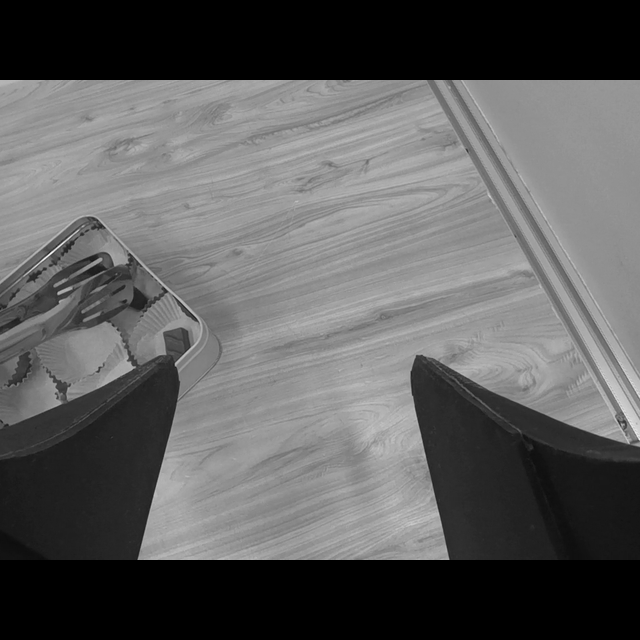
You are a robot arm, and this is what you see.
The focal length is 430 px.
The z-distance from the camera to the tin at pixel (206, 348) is 363 millimeters.
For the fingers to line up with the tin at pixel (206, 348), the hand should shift 74 millimeters left.
